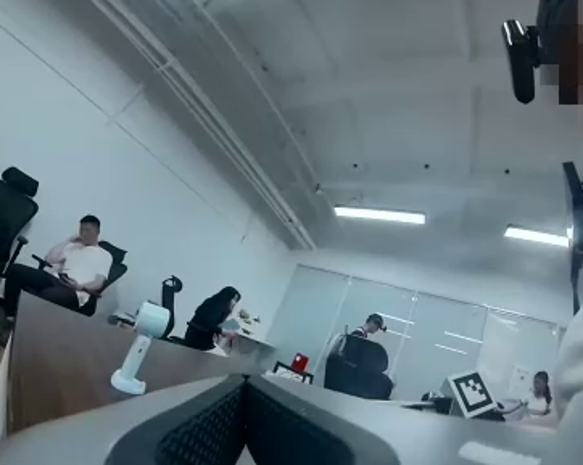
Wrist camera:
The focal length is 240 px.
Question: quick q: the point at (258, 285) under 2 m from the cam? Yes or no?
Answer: No.

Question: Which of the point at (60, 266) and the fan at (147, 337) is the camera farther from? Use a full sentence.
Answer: Measured from the camera, the farther of the point at (60, 266) and the fan at (147, 337) is the point at (60, 266).

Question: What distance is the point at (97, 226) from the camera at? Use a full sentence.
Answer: The camera is separated from the point at (97, 226) by 1.72 m.

